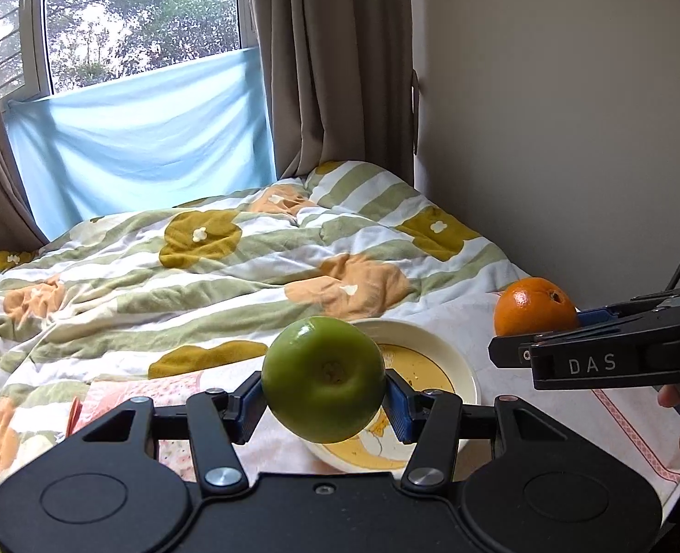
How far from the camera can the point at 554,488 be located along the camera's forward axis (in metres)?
0.049

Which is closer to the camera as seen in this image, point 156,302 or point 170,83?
point 156,302

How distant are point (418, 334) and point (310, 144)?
3.259 feet

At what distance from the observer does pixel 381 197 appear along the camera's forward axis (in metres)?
1.108

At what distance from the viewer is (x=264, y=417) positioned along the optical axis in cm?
33.2

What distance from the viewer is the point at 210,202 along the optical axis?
1.176 m

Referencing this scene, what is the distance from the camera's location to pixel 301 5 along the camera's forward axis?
907mm

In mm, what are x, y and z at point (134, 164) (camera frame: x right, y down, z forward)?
(-861, -490, 1212)

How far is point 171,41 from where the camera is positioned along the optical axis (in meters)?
1.050

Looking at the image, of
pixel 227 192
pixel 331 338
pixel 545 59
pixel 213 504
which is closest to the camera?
pixel 213 504

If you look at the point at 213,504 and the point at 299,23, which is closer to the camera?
the point at 213,504

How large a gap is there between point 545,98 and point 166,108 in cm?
136.1

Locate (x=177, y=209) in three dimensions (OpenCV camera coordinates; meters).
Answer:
(-0.523, -0.224, 1.010)

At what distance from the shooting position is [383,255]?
0.854 m

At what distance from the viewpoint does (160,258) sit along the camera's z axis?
0.876 meters

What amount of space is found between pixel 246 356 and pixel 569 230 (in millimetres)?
909

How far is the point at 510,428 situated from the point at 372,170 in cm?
115.1

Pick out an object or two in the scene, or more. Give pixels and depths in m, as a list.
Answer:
- bowl (461,372): 0.346 m
